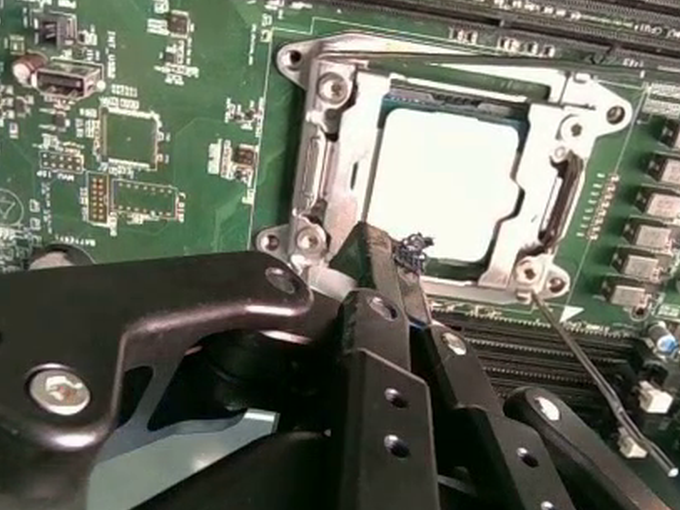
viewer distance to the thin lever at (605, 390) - 220 millimeters
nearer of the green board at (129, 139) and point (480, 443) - Point (480, 443)
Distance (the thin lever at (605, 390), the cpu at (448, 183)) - 91 millimeters
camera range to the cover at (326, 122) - 193 millimeters
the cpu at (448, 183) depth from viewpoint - 195 millimeters
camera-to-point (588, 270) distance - 217 millimeters
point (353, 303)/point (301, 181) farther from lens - Point (301, 181)
